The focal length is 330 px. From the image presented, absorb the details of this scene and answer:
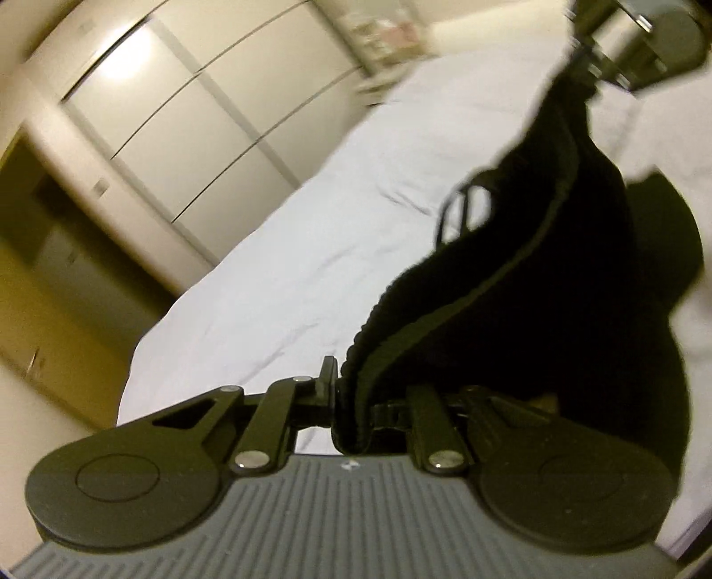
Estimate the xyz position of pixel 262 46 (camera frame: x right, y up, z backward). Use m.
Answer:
(-0.604, 1.681, -1.877)

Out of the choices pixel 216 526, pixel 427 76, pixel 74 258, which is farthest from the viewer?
pixel 74 258

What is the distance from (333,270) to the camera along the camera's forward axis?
24.72 inches

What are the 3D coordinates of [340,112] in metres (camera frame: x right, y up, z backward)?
(-0.052, 1.296, -2.310)

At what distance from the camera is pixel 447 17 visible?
1185 millimetres

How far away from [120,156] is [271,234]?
177.1cm

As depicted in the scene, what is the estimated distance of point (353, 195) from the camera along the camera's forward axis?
0.784 meters

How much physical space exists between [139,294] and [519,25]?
10.700 feet

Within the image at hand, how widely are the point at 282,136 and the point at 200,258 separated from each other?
1094mm

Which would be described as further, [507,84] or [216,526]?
[507,84]

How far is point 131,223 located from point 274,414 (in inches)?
99.43

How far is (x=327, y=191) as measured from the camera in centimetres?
90.2

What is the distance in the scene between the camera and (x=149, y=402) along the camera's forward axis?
0.707 metres

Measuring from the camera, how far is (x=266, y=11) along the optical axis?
5.745 ft

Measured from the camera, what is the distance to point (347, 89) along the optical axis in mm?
2247

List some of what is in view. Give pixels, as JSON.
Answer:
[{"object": "black garment", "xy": [555, 275]}]

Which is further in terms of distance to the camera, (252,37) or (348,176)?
(252,37)

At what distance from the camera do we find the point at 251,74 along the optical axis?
1.946 m
